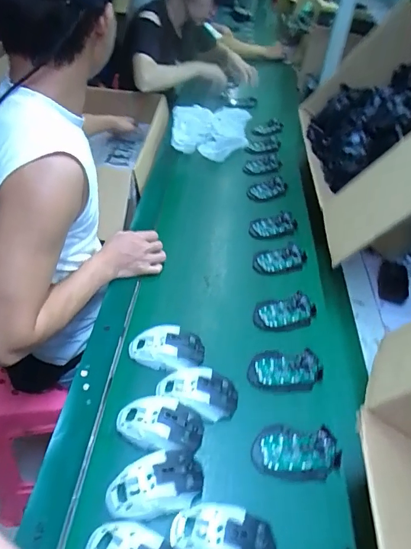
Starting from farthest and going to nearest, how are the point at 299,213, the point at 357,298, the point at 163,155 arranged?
the point at 163,155
the point at 299,213
the point at 357,298

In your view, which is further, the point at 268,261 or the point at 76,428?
the point at 268,261

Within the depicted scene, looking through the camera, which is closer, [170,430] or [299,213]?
[170,430]

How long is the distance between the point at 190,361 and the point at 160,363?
0.046 m

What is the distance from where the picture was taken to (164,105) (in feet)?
4.230

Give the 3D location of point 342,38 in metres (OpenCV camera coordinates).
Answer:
(0.411, -0.707, 1.254)

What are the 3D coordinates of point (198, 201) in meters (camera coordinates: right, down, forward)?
(-0.019, -0.188, 1.078)

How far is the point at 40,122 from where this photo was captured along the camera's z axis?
2.044 ft

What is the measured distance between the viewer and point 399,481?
494 mm

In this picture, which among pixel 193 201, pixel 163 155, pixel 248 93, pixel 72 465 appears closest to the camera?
pixel 72 465

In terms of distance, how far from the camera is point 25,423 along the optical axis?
2.981 feet

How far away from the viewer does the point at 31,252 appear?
591mm

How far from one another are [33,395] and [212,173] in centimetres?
75.6

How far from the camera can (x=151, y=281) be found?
804 millimetres

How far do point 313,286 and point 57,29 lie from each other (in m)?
0.585

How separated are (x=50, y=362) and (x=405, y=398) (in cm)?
65.3

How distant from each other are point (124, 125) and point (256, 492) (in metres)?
1.056

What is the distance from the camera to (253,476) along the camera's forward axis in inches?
28.92

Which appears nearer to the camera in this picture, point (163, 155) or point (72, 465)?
point (72, 465)

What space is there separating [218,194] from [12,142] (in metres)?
0.608

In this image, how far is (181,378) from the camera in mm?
615

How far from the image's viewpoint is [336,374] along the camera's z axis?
731 millimetres

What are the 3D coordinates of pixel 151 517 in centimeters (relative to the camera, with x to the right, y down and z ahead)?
(-6.2, 28.2, 48.5)
